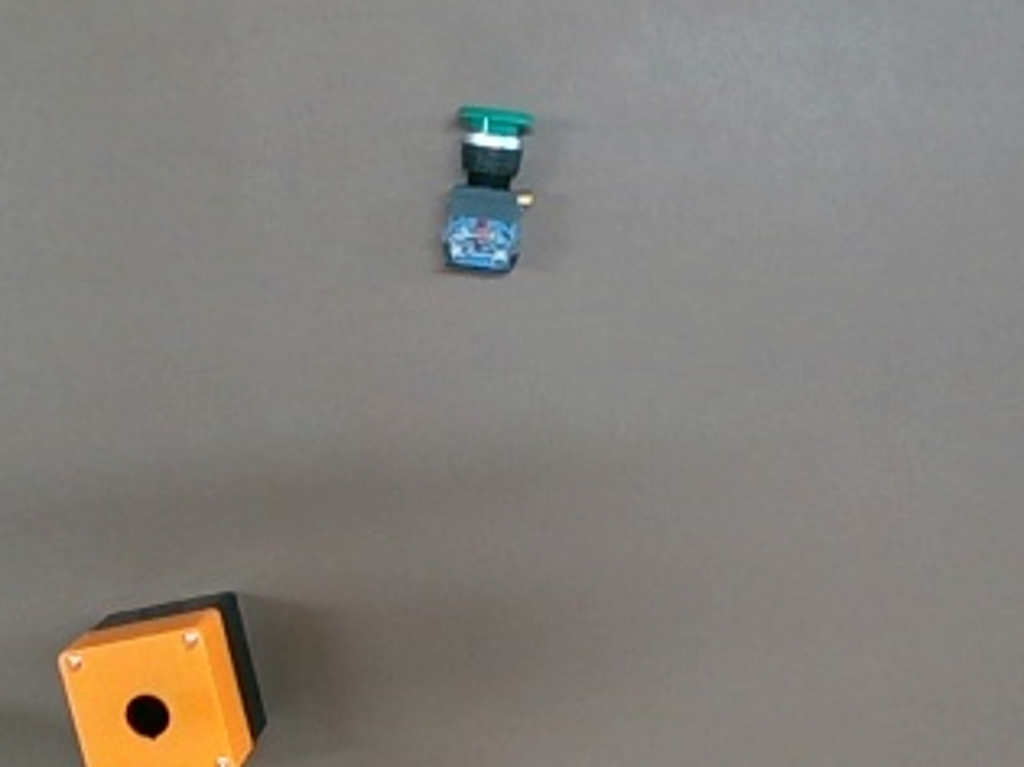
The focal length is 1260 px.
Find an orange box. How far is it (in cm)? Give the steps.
Position in the image: (160, 680)
Edges: (75, 721), (255, 676)
Span in pixels = √((255 − 75)² + (721 − 676)²) = 186 px
True span ≈ 8.8 cm
Depth = focal length × true span / span in pixels = 1260 × 8.8 / 186 = 59.6 cm
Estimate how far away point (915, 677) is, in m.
0.67
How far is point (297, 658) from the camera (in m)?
0.67
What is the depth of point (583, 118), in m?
0.63
